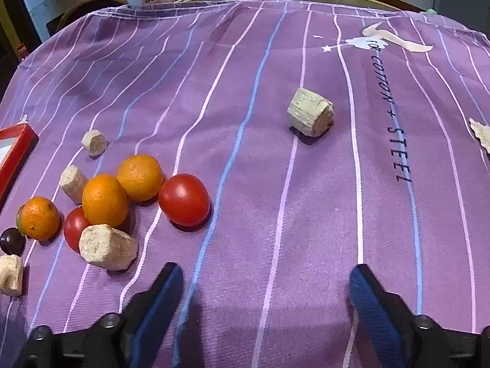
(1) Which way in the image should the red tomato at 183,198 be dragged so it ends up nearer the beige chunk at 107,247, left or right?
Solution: left
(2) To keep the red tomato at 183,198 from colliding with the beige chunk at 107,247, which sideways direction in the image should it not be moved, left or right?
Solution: left
